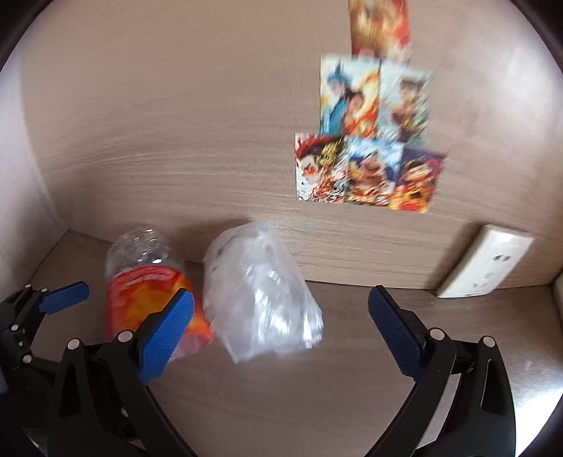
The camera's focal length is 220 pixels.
The straight-line distance between the surface at (245, 129) and the surface at (360, 398) is 158 millimeters.
The estimated distance from the surface at (187, 268) to the surface at (377, 213) is 154 millimeters.
As far as I can tell, the surface at (432, 271) is 138 millimeters from the camera.
The surface at (360, 398) has a depth from the camera of 90 millimeters.
The difference in camera distance, the surface at (187, 268) minus the surface at (245, 129), is 77 millimeters.
As far as I can tell, the surface at (366, 303) is 139 millimeters from the camera.
As far as I can tell, the surface at (371, 395) is 90 millimeters from the camera.
The distance between the lens and the surface at (377, 213) is 116 millimeters.
